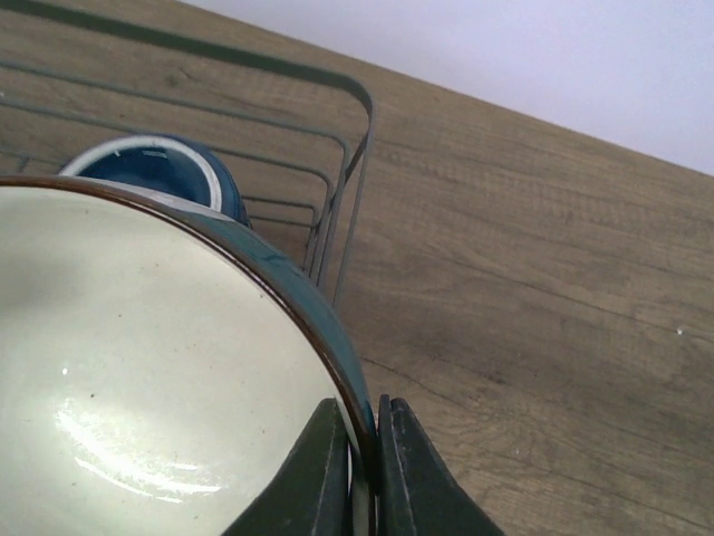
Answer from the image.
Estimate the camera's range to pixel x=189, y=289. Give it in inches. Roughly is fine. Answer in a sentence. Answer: Looking through the camera, pixel x=189, y=289 is about 4 in away.
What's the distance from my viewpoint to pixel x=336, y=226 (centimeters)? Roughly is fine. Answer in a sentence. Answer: The depth of pixel x=336, y=226 is 31 cm.
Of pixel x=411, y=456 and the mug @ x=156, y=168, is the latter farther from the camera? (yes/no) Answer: yes
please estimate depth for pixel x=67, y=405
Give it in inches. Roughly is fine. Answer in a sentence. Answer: The estimated depth of pixel x=67, y=405 from the camera is 5 in.
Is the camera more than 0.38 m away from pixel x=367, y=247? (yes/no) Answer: no
